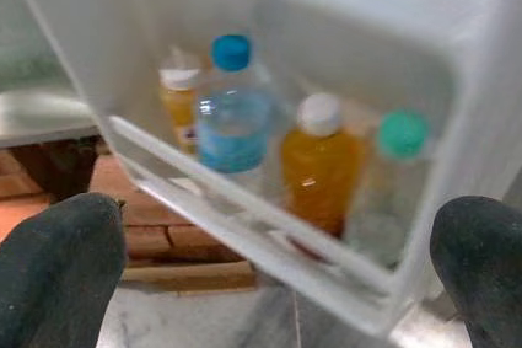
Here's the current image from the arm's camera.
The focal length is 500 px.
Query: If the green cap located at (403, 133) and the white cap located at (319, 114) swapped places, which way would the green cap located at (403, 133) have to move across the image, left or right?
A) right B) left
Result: B
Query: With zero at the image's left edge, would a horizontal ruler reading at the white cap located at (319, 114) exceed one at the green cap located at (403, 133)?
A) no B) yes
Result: A
